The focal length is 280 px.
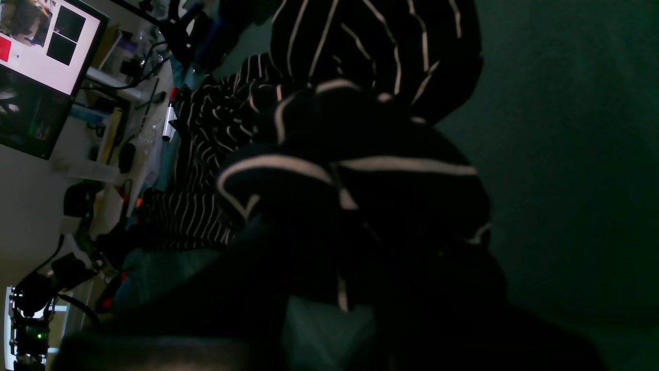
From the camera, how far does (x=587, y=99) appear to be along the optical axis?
0.516 ft

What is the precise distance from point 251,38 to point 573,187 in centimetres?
51.9

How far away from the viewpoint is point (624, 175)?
0.14 meters

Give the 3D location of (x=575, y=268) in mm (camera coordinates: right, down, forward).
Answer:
(127, 43, 145)

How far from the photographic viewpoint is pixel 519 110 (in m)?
0.18

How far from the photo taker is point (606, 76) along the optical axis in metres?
0.15

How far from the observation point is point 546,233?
156mm

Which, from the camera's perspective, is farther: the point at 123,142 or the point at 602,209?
the point at 123,142

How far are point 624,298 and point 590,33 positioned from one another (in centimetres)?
14.7

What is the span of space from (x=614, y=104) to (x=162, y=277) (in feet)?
1.99

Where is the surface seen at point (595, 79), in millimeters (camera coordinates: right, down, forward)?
(149, -60, 156)

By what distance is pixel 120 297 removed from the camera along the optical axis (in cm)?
60.7

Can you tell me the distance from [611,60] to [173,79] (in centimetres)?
91.4

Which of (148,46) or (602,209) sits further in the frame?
(148,46)

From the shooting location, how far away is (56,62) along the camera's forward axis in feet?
2.49

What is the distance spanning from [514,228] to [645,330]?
0.07 meters

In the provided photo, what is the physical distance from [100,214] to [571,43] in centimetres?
129.6

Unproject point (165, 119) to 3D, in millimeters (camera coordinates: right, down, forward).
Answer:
(-427, -171, 728)

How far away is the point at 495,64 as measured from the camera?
0.646 ft

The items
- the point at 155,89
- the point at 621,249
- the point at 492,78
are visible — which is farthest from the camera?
the point at 155,89

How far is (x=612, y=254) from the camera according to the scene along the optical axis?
0.448 ft

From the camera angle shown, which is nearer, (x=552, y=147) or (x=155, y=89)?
(x=552, y=147)

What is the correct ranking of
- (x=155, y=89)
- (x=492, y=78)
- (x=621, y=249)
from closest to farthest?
1. (x=621, y=249)
2. (x=492, y=78)
3. (x=155, y=89)
